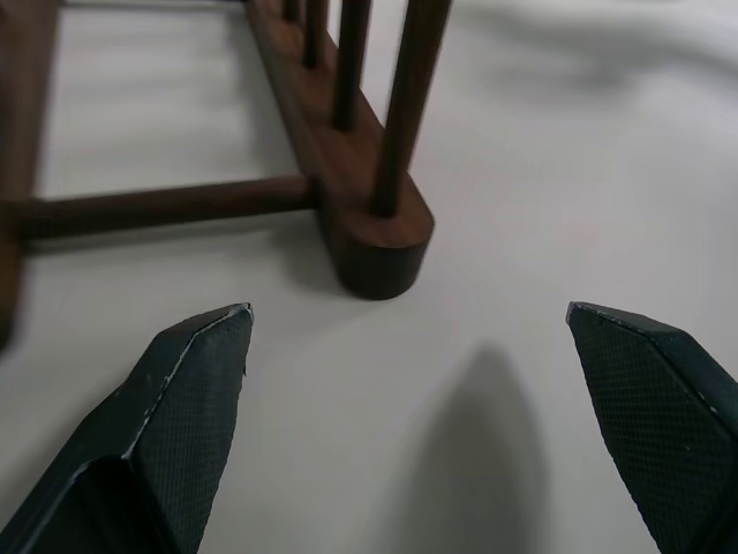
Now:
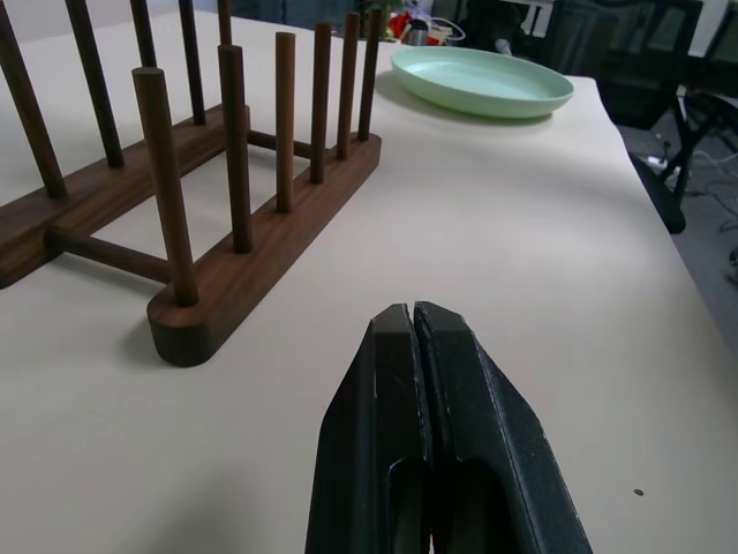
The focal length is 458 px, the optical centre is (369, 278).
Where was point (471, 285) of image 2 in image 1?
[570, 151]
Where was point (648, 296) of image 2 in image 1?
out of view
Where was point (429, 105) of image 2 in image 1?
out of view
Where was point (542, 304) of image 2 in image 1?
[651, 188]
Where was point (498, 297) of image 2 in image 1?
[600, 170]
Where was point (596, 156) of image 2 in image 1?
out of view
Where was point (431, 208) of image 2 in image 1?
[546, 70]
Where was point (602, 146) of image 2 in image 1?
out of view
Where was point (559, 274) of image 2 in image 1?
[682, 165]
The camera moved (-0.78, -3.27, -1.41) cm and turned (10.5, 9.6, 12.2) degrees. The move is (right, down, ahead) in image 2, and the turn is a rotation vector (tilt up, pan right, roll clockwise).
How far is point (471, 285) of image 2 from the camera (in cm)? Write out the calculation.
Match in image 1: (570, 151)
Lens distortion: small
Corrected for the turn = (570, 151) rotated by (-10.5, -9.6, -12.2) degrees = (459, 214)
Disparity in y = 214 − 285 = -71 px
Pixels from centre = 214 − 278 = -64 px
Depth = (focal length × move down − pixels from centre × move ahead) ÷ disparity = (458 × (-3.27) − (-64) × (-1.41)) ÷ (-71) = (-1497.66 − 90.24) ÷ (-71) = -1587.9 ÷ (-71) = 22.4 cm
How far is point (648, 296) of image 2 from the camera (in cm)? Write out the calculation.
Match in image 1: out of view, so can't triangulate
Depth by eye ≈ 23.0 cm
